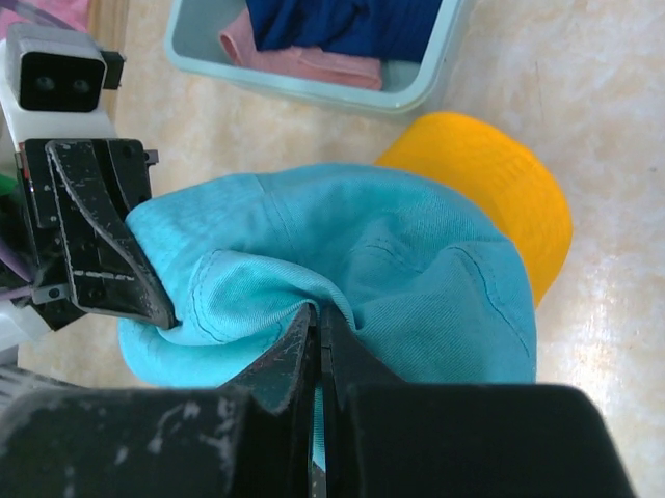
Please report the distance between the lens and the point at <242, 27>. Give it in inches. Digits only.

18.4

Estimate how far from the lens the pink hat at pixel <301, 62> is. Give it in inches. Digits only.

18.7

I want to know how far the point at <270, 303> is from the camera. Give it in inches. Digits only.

6.3

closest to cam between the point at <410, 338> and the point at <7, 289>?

point at <410, 338>

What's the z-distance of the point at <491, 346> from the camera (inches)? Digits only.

5.9

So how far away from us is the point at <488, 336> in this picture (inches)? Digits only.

6.0

